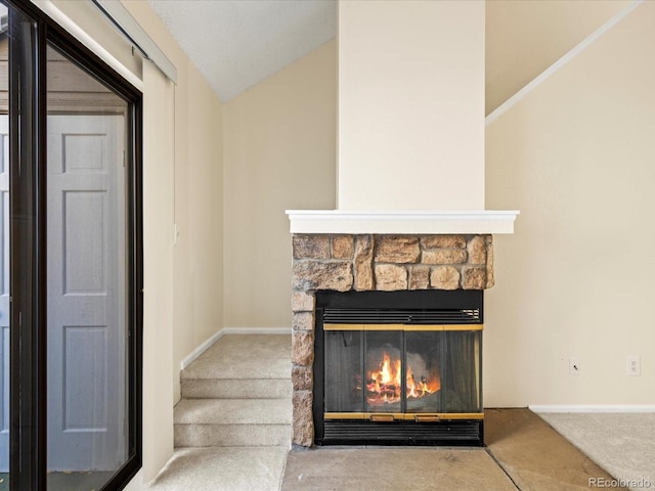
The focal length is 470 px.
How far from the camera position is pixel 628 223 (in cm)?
310

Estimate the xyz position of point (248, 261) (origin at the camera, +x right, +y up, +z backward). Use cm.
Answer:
(-68, -14, -404)

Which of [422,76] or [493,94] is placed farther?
[493,94]

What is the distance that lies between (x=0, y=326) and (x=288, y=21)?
2.67 metres

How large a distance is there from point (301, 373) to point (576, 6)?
366 cm

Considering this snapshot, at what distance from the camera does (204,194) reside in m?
3.45

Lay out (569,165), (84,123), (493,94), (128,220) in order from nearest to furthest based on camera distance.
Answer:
(84,123) < (128,220) < (569,165) < (493,94)

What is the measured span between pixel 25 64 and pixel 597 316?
335cm

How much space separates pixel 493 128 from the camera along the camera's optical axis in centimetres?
306

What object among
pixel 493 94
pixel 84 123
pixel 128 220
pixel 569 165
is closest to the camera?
pixel 84 123

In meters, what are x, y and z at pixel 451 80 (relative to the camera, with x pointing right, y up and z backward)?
(0.70, 0.93, -2.63)

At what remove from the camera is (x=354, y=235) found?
2.61 metres

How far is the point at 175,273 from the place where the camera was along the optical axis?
2832 millimetres

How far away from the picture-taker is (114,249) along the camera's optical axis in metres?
2.23

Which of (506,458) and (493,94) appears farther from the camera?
(493,94)

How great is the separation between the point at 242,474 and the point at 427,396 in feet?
3.51

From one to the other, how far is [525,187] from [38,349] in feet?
9.23

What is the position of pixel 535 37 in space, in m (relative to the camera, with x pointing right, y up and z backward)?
(1.71, 1.71, -3.85)

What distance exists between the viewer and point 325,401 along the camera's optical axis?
2.63 metres

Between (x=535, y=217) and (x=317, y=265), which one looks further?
(x=535, y=217)

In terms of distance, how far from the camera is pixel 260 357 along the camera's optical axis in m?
3.23

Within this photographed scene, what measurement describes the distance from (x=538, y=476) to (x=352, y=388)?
100cm

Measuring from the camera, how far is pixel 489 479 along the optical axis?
88.0 inches
